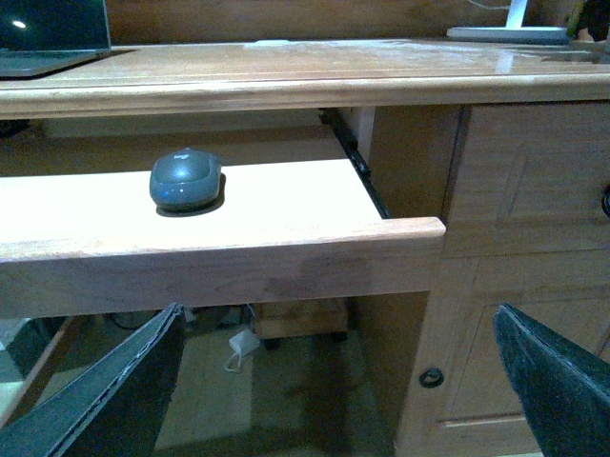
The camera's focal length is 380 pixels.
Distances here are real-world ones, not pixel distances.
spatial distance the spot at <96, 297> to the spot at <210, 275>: 7 centimeters
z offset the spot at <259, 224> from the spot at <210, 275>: 5 centimeters
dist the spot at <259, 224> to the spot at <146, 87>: 18 centimeters
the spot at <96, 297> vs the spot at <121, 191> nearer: the spot at <96, 297>
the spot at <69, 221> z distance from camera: 29 centimeters
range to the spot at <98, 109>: 35 centimeters
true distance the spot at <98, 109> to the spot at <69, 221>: 12 centimeters
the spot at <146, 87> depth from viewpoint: 34 centimeters
